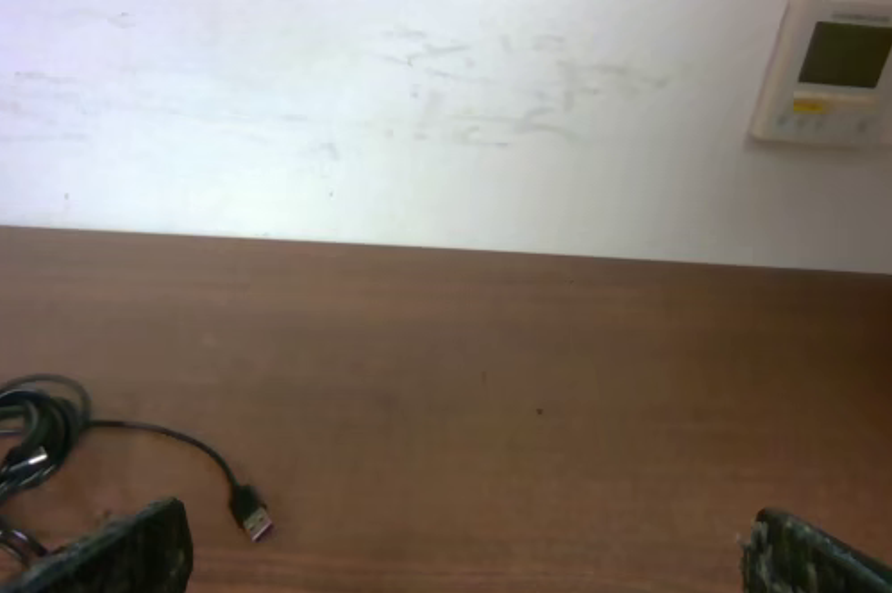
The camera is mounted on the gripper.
- Tell me the gap between the fingertips and the small plug. No need to be exact. Answer in a sentence.
- Measured from the fingertips, the small plug is 24 centimetres away.
